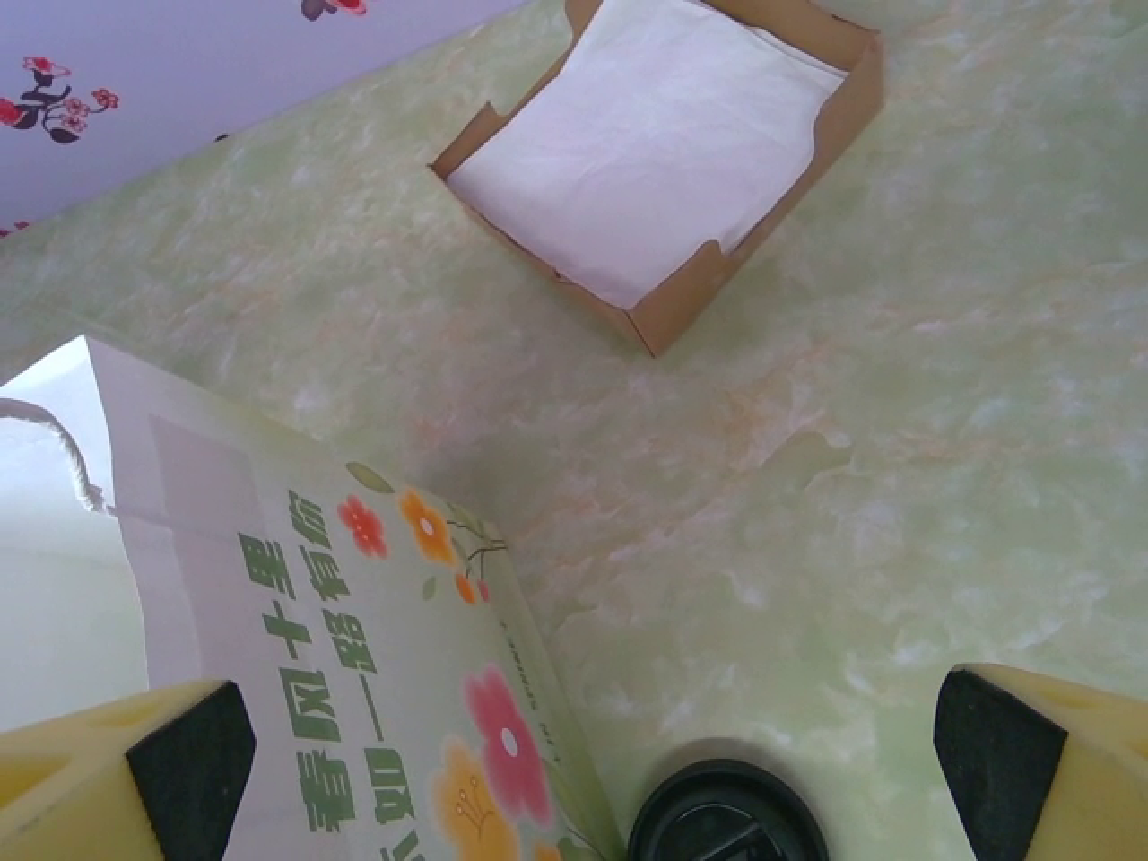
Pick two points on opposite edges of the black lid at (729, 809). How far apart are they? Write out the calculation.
Physical span ≈ 7.7 cm
Opposite edges: (639, 809), (809, 809)
Span in the image = 809 - 639 = 170 px
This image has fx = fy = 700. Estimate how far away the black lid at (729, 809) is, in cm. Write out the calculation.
Distance from the camera = focal length × physical span / span in the image = 700 × 7.7 / 170 = 31.7 cm
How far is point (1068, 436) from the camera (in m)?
0.329
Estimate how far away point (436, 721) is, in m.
0.243
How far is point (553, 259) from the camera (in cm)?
44.3
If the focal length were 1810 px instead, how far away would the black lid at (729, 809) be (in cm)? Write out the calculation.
Distance from the camera = focal length × physical span / span in the image = 1810 × 7.7 / 170 = 82.0 cm
